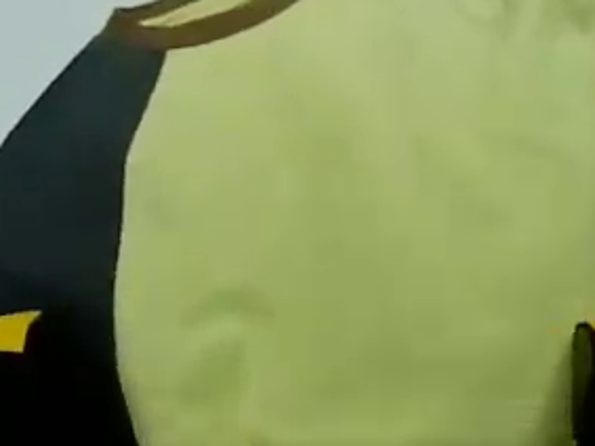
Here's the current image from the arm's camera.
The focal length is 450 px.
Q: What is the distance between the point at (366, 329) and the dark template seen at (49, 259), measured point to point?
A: 0.112 m
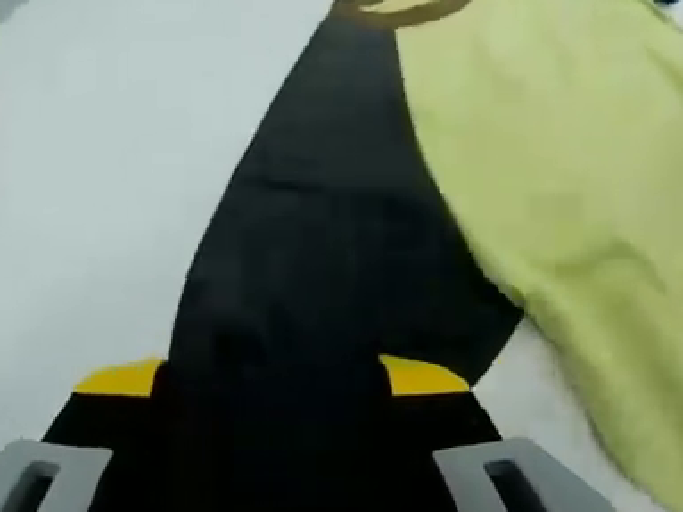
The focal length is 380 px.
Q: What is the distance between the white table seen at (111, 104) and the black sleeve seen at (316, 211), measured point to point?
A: 0.198 m
